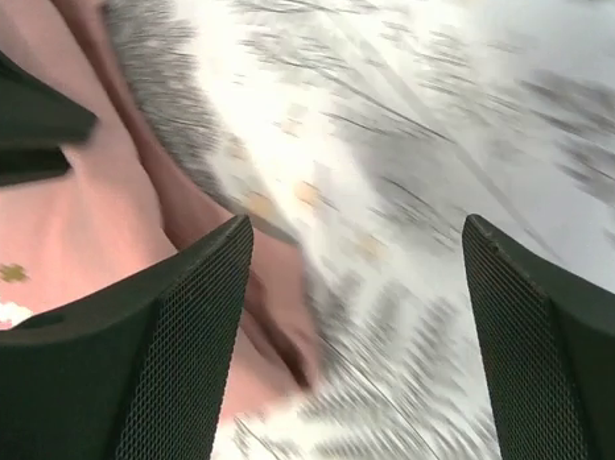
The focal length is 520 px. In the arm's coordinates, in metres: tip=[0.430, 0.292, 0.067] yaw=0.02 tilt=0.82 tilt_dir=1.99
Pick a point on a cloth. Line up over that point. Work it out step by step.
Cloth: pixel (33, 247)
Spot straight below the gripper: (401, 198)
Offset right in the picture ~ -0.145 m
Offset up in the picture ~ -0.025 m
Picture right, in the arm's axes = (cos(yaw), sin(yaw)) = (cos(0.02), sin(0.02)) = (1.000, 0.020)
Picture up, in the arm's axes = (-sin(yaw), cos(yaw)) = (-0.020, 1.000)
Move = offset right * picture right + offset up * picture up = -0.145 * (1.000, 0.020) + (-0.025) * (-0.020, 1.000) = (-0.144, -0.028) m
New position = tip + move = (0.430, 0.292) + (-0.144, -0.028) = (0.286, 0.264) m
Length of the move = sqrt((-0.144)**2 + (-0.028)**2) = 0.147 m
Lined up to begin with (within 0.02 m)? 0.147 >= 0.02, so no
